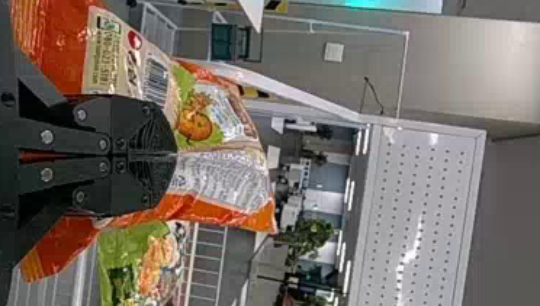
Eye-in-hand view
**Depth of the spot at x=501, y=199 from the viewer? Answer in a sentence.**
As far as I can tell, the spot at x=501, y=199 is 2.48 metres from the camera.

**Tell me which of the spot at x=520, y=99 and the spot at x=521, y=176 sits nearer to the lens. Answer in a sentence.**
Between the spot at x=520, y=99 and the spot at x=521, y=176, the one that comes first in depth is the spot at x=520, y=99.

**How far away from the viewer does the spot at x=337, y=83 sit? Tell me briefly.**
The depth at the spot at x=337, y=83 is 2.19 metres.

